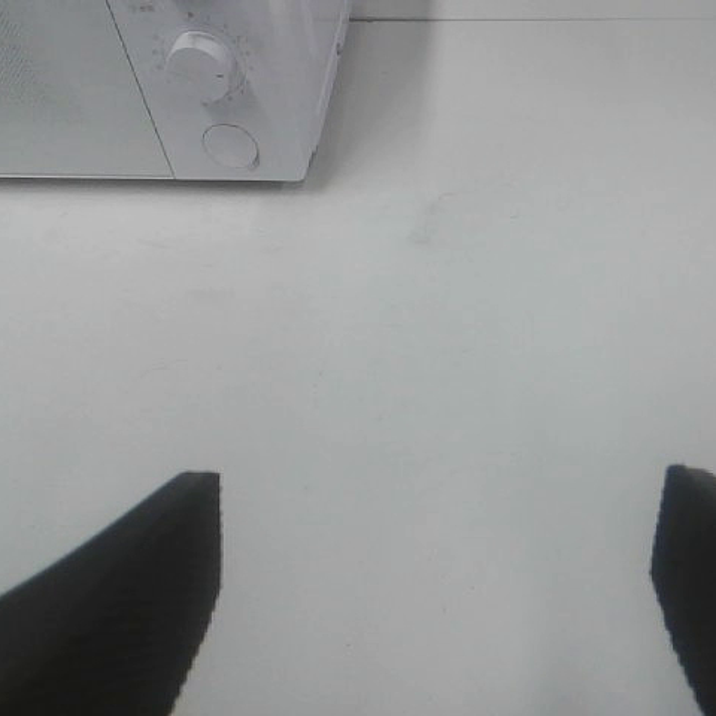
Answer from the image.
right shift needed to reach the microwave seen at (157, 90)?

no

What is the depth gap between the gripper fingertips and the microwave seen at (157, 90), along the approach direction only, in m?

0.396

